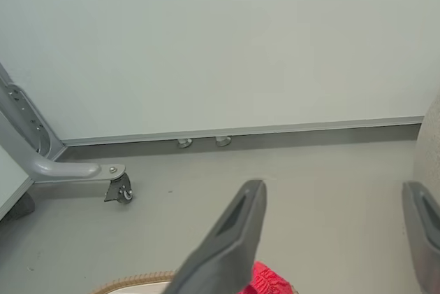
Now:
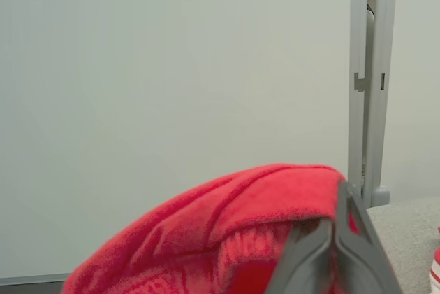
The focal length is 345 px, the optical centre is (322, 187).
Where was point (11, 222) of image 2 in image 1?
[110, 78]
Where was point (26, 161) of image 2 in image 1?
[114, 7]
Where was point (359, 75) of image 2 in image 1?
out of view
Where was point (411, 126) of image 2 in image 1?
out of view
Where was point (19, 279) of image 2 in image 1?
[126, 137]
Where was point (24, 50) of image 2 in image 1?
out of view
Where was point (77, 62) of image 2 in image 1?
out of view
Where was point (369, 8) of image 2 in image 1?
out of view
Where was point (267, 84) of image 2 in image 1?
out of view
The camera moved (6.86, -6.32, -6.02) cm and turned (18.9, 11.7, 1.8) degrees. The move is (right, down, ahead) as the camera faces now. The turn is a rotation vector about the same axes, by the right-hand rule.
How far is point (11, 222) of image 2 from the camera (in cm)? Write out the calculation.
Match in image 1: (110, 78)
Lens distortion: too large to triangulate
Estimated depth ~ 74.5 cm
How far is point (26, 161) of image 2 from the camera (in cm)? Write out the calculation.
Match in image 1: (114, 7)
Lens distortion: too large to triangulate
Estimated depth ~ 69.3 cm
